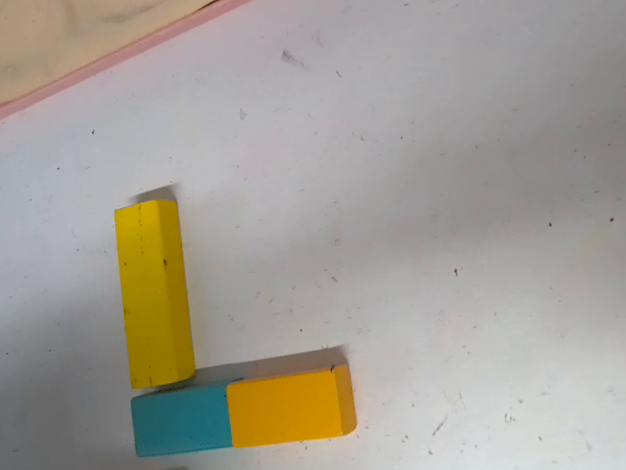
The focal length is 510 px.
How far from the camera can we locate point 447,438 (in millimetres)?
218

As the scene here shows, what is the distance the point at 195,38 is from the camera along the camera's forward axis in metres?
0.306

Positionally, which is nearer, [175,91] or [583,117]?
[583,117]

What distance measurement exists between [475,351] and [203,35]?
0.217 m

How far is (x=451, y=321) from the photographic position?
22.2cm

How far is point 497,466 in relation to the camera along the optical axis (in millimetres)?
206

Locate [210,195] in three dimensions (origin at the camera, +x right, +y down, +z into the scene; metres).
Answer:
(-0.051, -0.019, 0.292)

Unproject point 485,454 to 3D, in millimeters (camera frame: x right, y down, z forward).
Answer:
(76, 91, 209)

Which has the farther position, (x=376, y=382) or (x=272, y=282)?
(x=272, y=282)

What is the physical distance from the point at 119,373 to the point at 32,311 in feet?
0.243

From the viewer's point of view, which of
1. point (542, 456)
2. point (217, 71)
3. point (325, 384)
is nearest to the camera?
point (542, 456)

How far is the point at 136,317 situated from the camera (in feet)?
0.957

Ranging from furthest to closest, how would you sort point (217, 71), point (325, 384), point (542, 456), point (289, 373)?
point (217, 71) → point (289, 373) → point (325, 384) → point (542, 456)

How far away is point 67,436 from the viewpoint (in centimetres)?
33.0

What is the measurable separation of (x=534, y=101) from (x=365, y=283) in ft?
0.363

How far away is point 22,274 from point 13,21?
0.141 m

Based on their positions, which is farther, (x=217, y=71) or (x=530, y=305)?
(x=217, y=71)

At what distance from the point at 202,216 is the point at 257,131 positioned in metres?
0.053

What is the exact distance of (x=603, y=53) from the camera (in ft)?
0.647

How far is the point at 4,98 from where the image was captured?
36.4cm

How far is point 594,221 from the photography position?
194 mm

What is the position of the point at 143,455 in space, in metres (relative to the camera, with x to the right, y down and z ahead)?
(-0.083, 0.106, 0.285)

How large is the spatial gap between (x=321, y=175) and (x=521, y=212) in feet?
0.331
